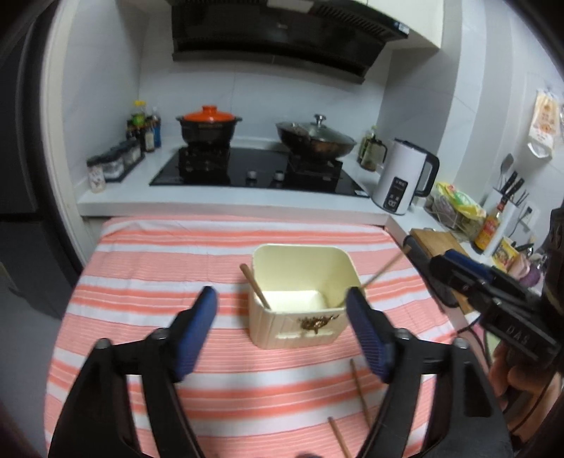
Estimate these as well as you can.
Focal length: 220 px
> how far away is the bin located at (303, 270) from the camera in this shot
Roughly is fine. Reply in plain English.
Looking through the camera, the bin located at (303, 270) is about 16 in away.
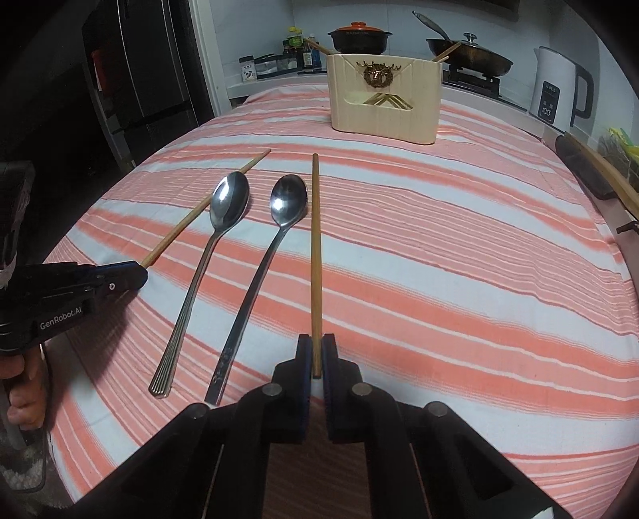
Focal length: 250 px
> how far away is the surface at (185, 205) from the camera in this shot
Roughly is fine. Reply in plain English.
Looking through the camera, the surface at (185, 205) is about 9 in away.
